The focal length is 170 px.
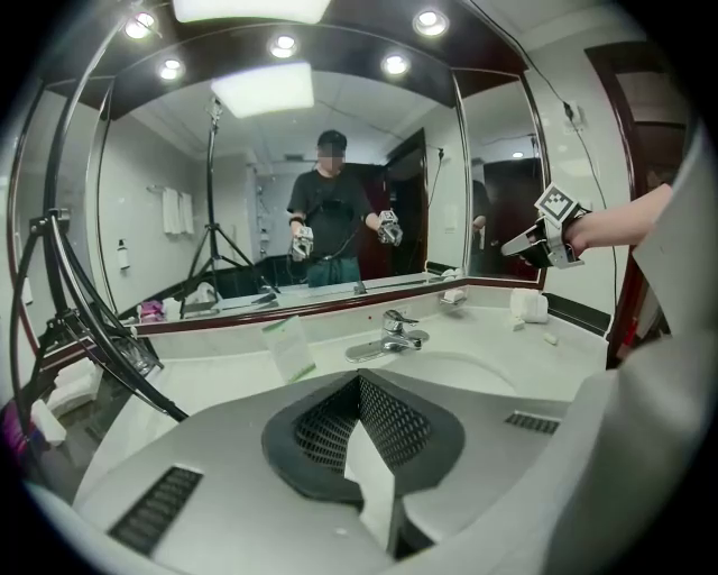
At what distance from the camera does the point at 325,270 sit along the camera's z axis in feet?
3.78

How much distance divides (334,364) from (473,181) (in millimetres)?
1178

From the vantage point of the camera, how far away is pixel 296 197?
3.311 ft

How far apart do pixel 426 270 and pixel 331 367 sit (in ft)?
3.79

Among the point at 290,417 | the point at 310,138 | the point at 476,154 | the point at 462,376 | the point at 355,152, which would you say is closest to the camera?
the point at 290,417

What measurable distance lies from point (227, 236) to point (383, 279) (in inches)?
38.04

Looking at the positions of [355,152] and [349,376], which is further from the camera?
[355,152]

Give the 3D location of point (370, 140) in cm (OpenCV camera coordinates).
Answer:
(17.4, -152.5, 148.3)

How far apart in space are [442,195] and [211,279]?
2.22 metres

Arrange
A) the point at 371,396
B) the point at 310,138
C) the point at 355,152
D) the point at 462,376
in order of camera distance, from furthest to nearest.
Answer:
the point at 355,152
the point at 310,138
the point at 462,376
the point at 371,396

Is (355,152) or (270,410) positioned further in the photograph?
(355,152)

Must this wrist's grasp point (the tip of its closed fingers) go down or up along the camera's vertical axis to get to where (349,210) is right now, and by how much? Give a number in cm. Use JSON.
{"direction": "up", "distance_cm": 55.2}

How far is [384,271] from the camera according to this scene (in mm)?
2006

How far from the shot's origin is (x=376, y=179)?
1.69 m

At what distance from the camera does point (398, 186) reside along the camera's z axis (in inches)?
59.61

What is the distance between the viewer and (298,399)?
0.07 meters

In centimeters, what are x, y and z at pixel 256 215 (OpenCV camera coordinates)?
(-120.4, -84.7, 182.7)

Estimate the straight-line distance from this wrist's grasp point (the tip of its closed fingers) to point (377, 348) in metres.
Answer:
0.39

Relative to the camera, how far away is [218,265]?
148.0 centimetres

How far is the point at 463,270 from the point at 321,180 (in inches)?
41.20

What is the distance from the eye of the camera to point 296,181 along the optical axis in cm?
101.4

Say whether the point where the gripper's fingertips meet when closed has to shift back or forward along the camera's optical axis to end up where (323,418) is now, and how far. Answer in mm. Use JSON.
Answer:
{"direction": "back", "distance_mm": 39}

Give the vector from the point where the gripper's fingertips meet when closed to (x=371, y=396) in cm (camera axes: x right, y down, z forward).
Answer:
(0.2, 1.3, -2.1)

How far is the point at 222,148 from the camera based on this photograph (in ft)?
3.75

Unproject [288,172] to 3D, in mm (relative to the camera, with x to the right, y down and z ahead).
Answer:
(-870, -1483, 1928)

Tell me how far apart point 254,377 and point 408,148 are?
179.1 cm

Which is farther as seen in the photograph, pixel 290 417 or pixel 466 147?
pixel 466 147
